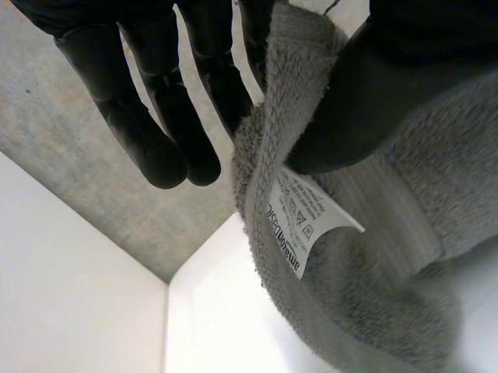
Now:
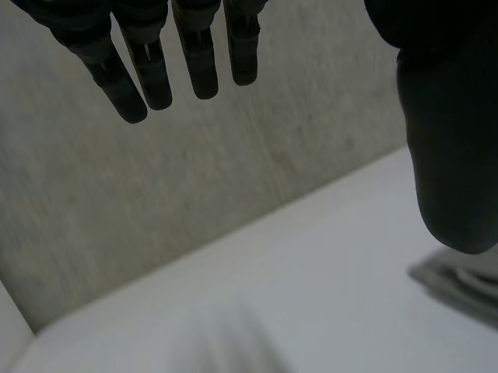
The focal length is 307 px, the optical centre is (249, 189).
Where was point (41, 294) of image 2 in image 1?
[157, 253]
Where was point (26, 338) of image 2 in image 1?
[162, 287]
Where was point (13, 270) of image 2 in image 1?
[129, 241]
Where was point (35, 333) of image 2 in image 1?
[167, 283]
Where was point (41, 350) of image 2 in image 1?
[180, 289]
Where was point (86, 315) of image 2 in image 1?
[200, 258]
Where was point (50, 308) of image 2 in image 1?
[168, 261]
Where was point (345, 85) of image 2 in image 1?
out of view
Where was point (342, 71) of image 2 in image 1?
out of view
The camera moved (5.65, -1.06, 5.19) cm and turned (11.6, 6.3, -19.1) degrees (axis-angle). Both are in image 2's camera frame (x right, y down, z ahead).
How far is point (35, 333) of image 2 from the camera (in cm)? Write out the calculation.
In image 1: (167, 283)
Lens distortion: small
With the camera's turn undone = (167, 283) rotated by (-11.6, -6.3, 19.1) degrees = (81, 318)
Parallax in x = 81 − 35 = 46 px
Pixels from centre = 81 − 249 = -168 px
Depth = (focal length × move right − pixels from centre × move ahead) ÷ parallax = (307 × 5.65 − (-168) × 5.19) ÷ 46 = (1734.55 − (-871.92)) ÷ 46 = 2606.47 ÷ 46 = 56.7 cm
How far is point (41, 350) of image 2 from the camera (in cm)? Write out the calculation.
In image 1: (180, 289)
Lens distortion: small
With the camera's turn undone = (180, 289) rotated by (-11.6, -6.3, 19.1) degrees = (92, 329)
Parallax in x = 92 − 41 = 51 px
Pixels from centre = 92 − 249 = -157 px
Depth = (focal length × move right − pixels from centre × move ahead) ÷ parallax = (307 × 5.65 − (-157) × 5.19) ÷ 51 = (1734.55 − (-814.83)) ÷ 51 = 2549.38 ÷ 51 = 50.0 cm
